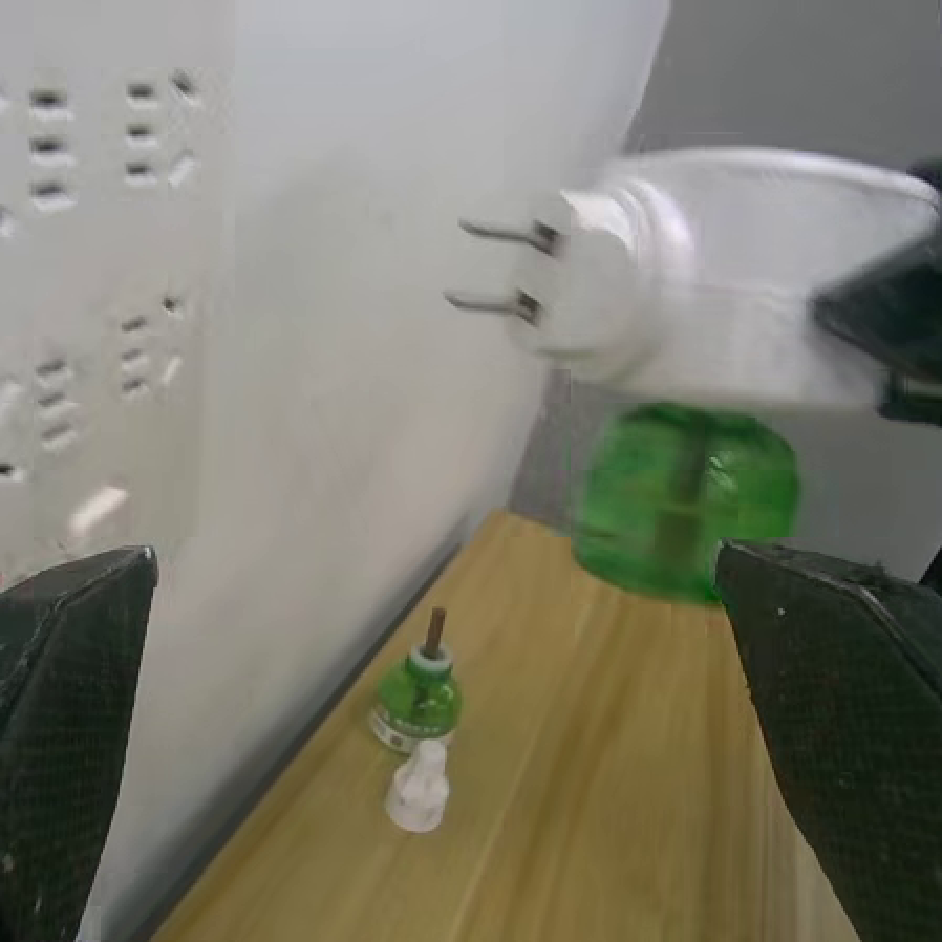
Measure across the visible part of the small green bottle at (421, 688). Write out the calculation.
Actual size ~ 7.1 cm
Opposite edges: (404, 751), (444, 612)
Apparent size = sqrt((444 - 404)**2 + (751 - 612)**2) = 145 px
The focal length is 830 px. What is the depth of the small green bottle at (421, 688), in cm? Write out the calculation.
Depth = focal length * actual size / apparent size = 830 * 7.1 / 145 = 40.6 cm
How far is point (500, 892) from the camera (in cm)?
34.6
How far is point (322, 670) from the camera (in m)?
0.44
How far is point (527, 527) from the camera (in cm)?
60.5
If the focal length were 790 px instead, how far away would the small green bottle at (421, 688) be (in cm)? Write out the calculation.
Depth = focal length * actual size / apparent size = 790 * 7.1 / 145 = 38.7 cm
